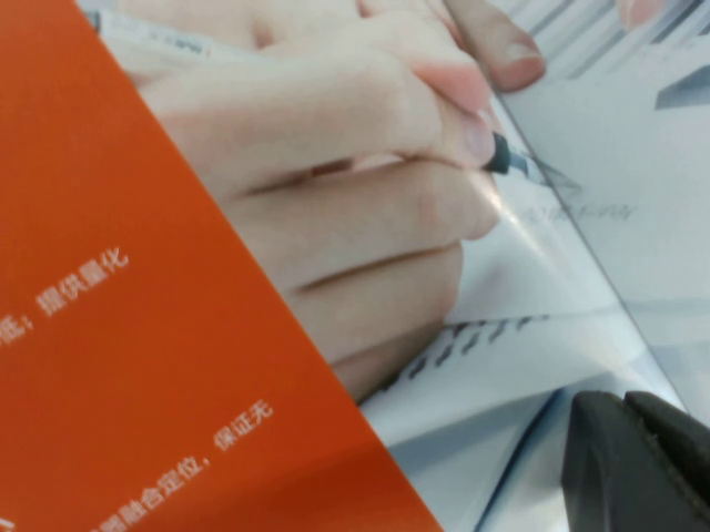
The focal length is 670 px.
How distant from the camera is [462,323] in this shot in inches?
4.35

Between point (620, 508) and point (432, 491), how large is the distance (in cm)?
3.8

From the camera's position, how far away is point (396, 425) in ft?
0.350

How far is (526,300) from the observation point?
112mm

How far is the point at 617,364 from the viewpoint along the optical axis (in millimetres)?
116

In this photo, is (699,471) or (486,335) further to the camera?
(486,335)

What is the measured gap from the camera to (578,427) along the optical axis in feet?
0.347

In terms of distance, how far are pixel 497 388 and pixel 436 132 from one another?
0.142 feet

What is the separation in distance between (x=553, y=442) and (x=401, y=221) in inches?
1.87

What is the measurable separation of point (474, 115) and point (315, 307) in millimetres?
40

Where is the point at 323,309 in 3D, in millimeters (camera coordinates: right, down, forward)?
(-4, 5, 99)

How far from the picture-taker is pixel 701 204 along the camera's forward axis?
11.5cm

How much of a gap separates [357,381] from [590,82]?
62 mm

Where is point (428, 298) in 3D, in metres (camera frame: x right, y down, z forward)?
(0.012, 0.004, 0.107)

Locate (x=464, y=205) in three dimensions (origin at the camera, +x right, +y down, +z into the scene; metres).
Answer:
(0.018, -0.011, 0.107)

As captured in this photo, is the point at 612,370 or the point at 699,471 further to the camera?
the point at 612,370

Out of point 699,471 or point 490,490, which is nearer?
point 699,471

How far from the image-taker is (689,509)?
0.247 ft

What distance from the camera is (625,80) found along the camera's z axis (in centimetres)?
11.1

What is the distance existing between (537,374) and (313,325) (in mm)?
41

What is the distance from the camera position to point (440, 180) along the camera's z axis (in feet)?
0.344
